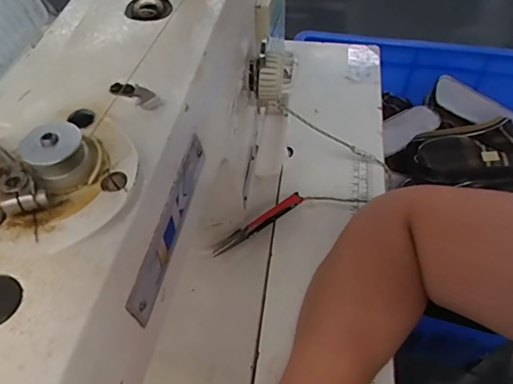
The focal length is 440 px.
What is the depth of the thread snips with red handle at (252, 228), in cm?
43.6
